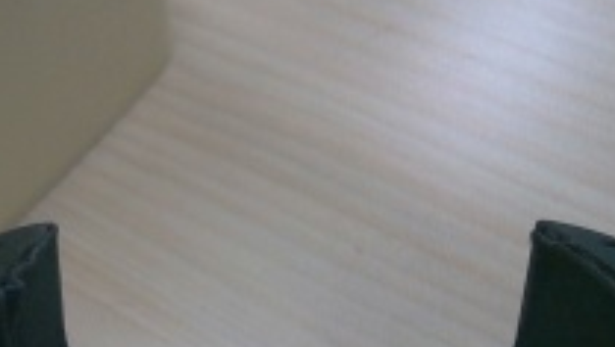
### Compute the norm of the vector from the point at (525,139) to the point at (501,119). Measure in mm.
11 millimeters

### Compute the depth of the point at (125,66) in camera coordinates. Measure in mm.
205 millimeters

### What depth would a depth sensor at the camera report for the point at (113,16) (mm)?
188 millimeters

